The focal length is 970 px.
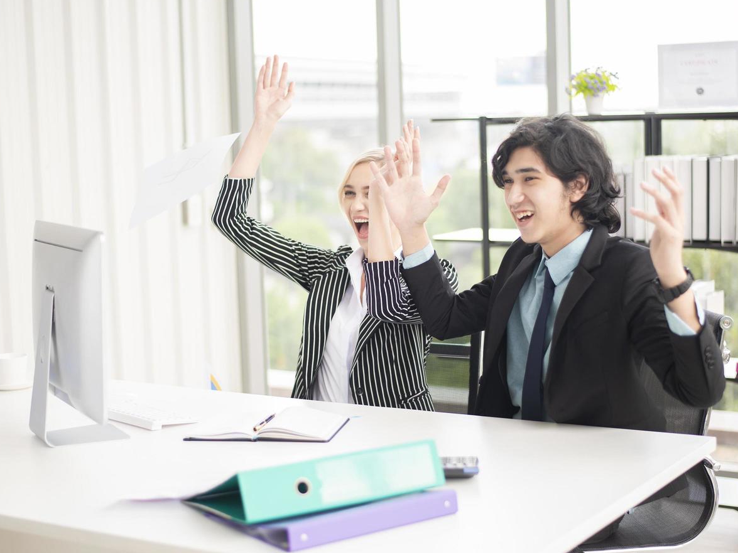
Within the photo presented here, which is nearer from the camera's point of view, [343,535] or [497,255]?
[343,535]

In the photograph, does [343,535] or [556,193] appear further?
[556,193]

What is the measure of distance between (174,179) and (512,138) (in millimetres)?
794

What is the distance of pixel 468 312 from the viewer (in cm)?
245

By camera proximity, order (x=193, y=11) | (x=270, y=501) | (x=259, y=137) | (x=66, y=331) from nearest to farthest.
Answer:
1. (x=270, y=501)
2. (x=66, y=331)
3. (x=259, y=137)
4. (x=193, y=11)

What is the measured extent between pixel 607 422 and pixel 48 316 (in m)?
1.23

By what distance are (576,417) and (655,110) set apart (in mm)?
1927

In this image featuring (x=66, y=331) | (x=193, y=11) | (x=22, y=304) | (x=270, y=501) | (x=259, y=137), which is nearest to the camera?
(x=270, y=501)

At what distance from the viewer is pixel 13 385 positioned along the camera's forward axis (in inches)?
104

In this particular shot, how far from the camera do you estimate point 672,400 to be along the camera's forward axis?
222 centimetres

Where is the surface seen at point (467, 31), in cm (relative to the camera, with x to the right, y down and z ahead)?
(42, -105, 414)

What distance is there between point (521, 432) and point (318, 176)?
2.77 m

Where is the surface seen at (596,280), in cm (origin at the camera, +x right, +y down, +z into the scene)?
(50, 1, 214)

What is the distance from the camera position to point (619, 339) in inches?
82.9

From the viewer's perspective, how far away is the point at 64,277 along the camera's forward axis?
202 cm

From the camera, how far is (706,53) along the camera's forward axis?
133 inches

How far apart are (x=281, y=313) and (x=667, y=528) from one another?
2864mm

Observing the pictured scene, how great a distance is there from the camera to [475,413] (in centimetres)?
238

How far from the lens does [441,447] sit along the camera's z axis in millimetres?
1933

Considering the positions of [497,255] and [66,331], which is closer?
[66,331]

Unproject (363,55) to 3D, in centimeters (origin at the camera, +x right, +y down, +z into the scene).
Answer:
(-3, -100, 441)

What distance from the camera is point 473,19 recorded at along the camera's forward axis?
4123mm

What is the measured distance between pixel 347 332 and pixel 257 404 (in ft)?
1.31
